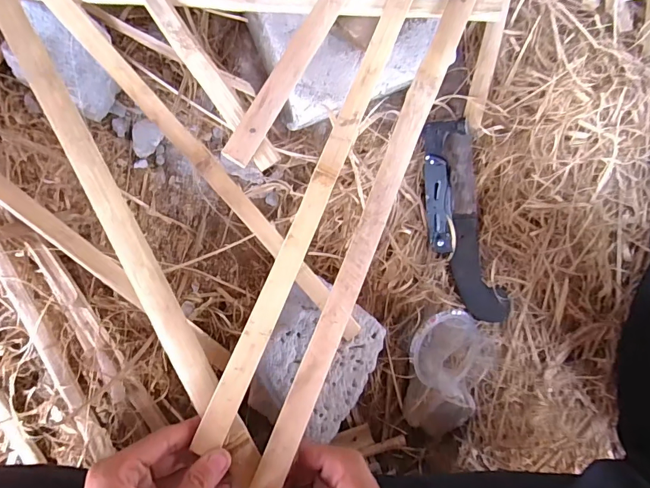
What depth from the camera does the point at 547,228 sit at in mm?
549

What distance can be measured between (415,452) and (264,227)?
352mm

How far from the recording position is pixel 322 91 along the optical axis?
418 millimetres

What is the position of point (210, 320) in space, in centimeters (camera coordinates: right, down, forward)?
(-13.4, 8.8, 47.7)

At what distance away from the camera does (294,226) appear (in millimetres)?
341

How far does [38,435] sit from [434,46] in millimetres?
559

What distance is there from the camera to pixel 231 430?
0.32 metres

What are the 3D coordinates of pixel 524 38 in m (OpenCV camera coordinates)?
(0.252, -0.262, 0.540)

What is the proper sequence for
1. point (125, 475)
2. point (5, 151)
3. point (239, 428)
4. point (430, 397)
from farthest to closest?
point (430, 397) > point (5, 151) > point (239, 428) > point (125, 475)

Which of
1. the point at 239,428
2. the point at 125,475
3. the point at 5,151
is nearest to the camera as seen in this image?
the point at 125,475

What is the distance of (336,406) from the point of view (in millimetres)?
439

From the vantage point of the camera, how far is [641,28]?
0.53 metres

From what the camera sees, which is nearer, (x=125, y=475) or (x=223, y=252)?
(x=125, y=475)

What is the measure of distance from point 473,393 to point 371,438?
15.5 centimetres

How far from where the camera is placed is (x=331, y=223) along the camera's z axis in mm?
514

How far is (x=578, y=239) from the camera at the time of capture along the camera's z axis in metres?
0.55

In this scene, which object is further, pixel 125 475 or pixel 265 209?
pixel 265 209

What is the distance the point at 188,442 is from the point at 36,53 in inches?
12.97

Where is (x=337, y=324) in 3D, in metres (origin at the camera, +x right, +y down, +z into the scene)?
(0.009, 0.065, 0.341)

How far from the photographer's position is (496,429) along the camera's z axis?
0.57 m

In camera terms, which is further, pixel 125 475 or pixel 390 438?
pixel 390 438

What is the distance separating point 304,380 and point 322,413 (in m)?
0.12

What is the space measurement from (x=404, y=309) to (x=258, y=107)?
0.33m
